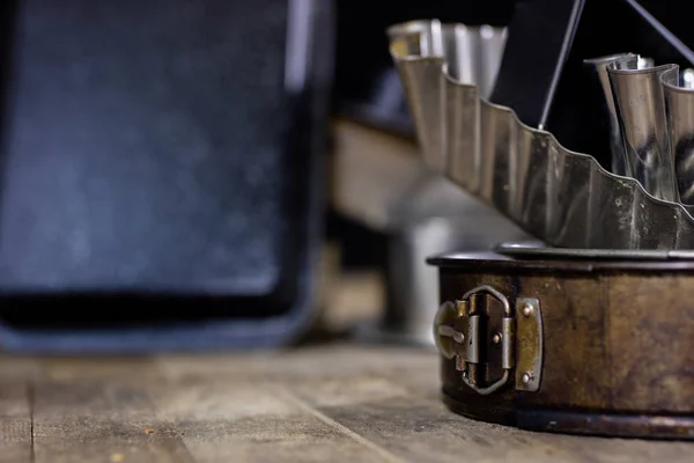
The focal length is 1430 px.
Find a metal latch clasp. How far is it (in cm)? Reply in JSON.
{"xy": [492, 339], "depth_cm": 56.7}
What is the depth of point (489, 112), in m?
0.605
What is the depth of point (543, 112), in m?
0.595
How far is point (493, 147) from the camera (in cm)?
61.1
